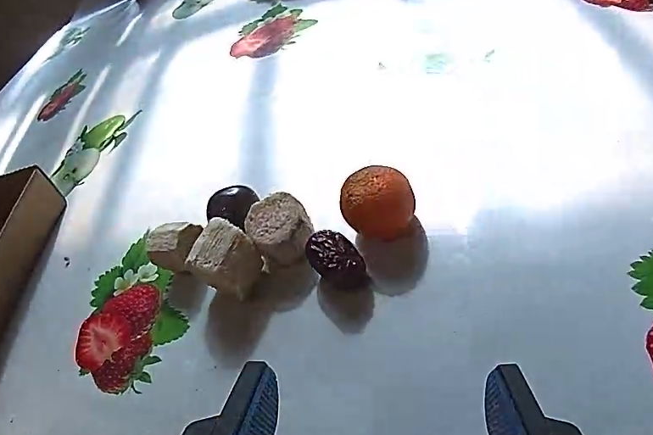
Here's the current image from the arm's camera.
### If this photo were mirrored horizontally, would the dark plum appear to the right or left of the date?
right

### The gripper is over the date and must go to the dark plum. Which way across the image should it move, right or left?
left

